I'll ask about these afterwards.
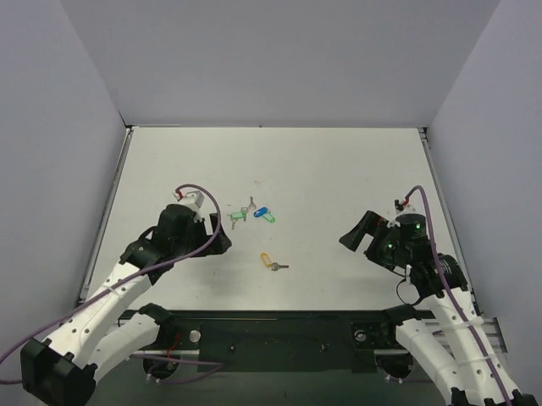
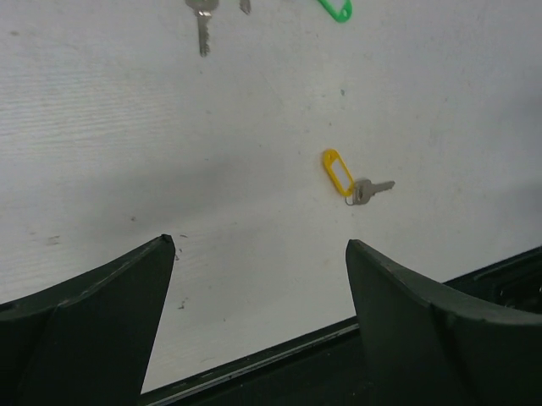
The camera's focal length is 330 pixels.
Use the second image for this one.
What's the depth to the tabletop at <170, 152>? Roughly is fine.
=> 246 mm.
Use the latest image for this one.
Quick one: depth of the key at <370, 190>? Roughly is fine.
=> 325 mm.
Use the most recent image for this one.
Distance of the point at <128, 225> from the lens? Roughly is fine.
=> 243 mm.
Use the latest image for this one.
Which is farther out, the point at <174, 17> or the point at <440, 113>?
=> The point at <440, 113>.
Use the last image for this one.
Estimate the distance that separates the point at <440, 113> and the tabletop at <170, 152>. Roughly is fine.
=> 279 mm.
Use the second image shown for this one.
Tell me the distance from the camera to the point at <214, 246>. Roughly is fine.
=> 271 mm.
